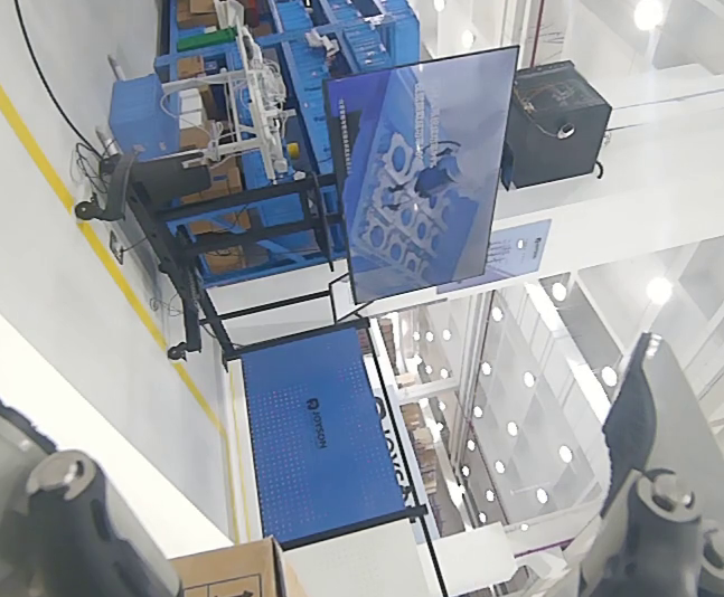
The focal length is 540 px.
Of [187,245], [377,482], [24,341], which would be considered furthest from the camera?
[377,482]

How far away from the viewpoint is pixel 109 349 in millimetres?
2062

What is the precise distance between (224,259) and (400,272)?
3.791 ft

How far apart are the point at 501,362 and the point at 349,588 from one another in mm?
3808

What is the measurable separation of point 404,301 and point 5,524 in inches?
150.66

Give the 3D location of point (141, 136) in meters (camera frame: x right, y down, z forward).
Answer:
(-1.131, -0.829, 2.798)

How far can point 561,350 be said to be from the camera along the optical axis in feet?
18.845

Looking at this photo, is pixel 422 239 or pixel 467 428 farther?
pixel 467 428

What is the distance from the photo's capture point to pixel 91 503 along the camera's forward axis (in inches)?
2.99

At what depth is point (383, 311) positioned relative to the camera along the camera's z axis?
4.013 meters

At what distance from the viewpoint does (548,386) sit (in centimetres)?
606.6

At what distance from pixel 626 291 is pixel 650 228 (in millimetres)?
1517

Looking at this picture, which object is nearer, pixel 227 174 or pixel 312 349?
pixel 227 174

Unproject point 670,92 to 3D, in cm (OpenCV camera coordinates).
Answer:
(223.7, -150.0, 379.6)

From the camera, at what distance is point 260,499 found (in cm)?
331.1

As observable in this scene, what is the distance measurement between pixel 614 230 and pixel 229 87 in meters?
2.823

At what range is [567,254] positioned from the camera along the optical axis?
3975 mm

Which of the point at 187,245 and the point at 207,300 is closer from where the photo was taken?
the point at 187,245

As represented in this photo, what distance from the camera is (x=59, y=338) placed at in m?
1.719

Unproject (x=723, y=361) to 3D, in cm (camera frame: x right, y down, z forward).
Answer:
(342.5, 59.4, 486.2)

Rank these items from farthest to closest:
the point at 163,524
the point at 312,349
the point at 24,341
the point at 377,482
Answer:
the point at 312,349
the point at 377,482
the point at 163,524
the point at 24,341

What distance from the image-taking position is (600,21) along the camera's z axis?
15.194 feet

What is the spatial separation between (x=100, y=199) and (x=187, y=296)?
69.6 cm
